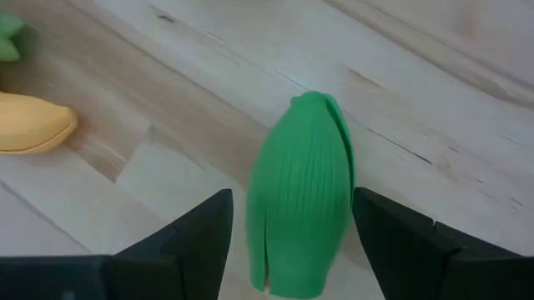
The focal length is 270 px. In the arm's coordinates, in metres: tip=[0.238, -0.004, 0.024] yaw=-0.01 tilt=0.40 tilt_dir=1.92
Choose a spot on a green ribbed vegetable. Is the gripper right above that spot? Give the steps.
Green ribbed vegetable: at (299, 201)
Spot straight below the gripper: (294, 197)
Error right in the image ~ 0.002 m
Error up in the image ~ -0.001 m
Image right, in the arm's axes = (cos(yaw), sin(yaw)) = (cos(-0.01), sin(-0.01)) = (1.000, -0.010)
Image up, in the arm's axes = (-sin(yaw), cos(yaw)) = (0.010, 1.000)
Move = error right * image right + error up * image up = 0.002 * (1.000, -0.010) + (-0.001) * (0.010, 1.000) = (0.002, -0.001) m
Goal = tip + move = (0.238, -0.004) + (0.002, -0.001) = (0.240, -0.005) m
Distance to move = sqrt(0.002**2 + (-0.001)**2) = 0.002 m
Lined up (within 0.02 m)? 0.002 < 0.02, so yes
